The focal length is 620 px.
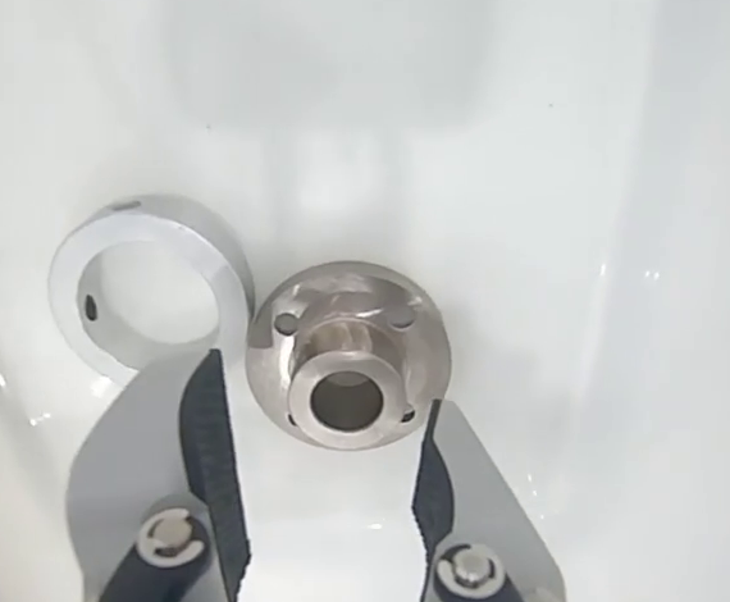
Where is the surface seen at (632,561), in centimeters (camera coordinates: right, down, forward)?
(9.5, 9.1, 20.8)

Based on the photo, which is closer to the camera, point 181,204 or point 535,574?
point 535,574

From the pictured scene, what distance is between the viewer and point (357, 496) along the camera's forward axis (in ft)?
0.647

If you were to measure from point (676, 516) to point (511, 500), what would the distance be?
0.130m

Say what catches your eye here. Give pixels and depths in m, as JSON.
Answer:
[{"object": "flanged hub", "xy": [355, 337], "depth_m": 0.151}]

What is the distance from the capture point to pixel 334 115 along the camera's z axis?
0.493 feet

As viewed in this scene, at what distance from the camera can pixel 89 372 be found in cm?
17.8

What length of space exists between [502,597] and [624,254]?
0.354ft

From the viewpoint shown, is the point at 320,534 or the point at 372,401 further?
the point at 320,534

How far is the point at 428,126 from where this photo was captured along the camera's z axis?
151 millimetres

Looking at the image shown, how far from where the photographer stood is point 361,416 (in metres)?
0.158

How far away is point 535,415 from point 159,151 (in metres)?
0.126

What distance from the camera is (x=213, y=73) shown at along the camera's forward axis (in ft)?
0.481

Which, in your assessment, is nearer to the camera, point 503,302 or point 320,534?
point 503,302

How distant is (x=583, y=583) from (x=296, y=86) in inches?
7.45

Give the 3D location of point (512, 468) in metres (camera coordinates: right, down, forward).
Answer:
(0.047, 0.052, 0.191)

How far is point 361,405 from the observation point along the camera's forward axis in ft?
0.519

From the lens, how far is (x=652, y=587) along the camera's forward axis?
0.214 meters
